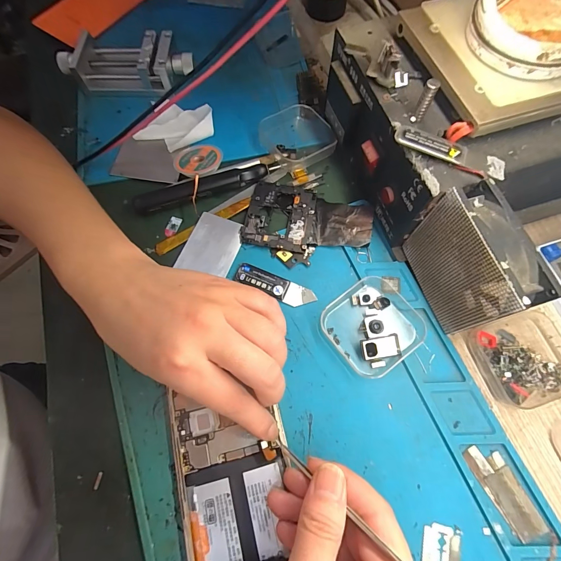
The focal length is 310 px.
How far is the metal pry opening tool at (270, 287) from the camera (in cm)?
25.8
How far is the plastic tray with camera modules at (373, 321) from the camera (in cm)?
24.1
